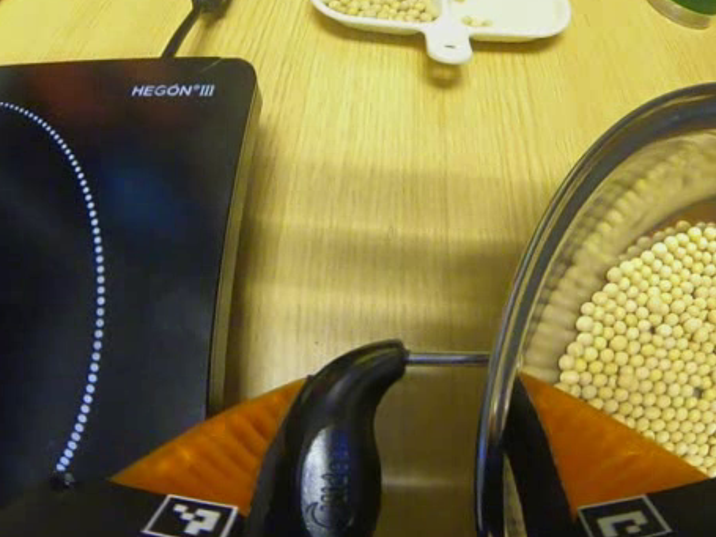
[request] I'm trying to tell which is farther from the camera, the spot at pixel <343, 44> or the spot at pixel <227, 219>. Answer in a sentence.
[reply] I'd go with the spot at pixel <343, 44>.
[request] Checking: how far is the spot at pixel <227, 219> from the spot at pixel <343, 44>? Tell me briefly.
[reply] About 14.7 centimetres apart.
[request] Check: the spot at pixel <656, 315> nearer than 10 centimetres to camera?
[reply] nope
